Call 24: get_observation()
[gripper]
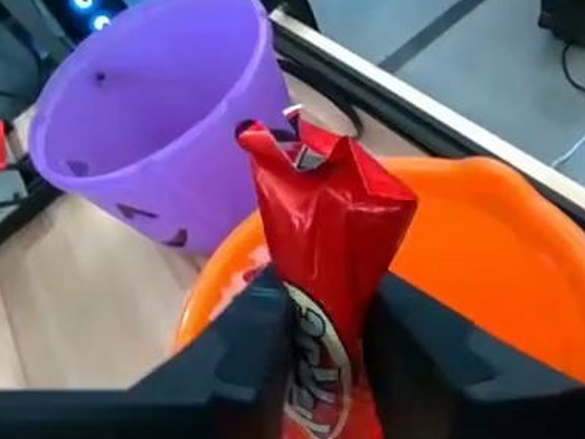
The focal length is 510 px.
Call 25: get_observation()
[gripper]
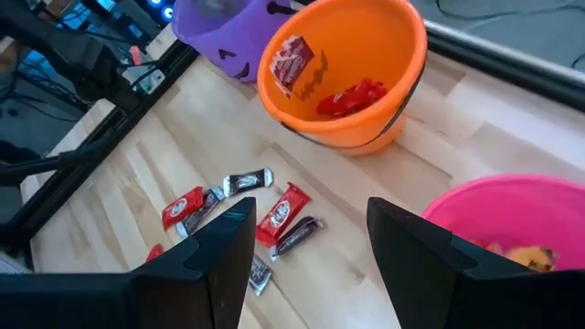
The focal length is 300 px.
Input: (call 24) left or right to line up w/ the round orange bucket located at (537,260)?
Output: Right.
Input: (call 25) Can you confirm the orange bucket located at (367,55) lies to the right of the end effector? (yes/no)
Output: Yes.
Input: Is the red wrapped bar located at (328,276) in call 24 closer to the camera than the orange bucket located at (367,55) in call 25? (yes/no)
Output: Yes.
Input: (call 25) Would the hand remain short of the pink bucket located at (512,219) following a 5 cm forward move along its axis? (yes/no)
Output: Yes.
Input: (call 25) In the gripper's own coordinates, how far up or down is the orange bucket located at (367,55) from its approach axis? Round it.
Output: Up by 5 cm.
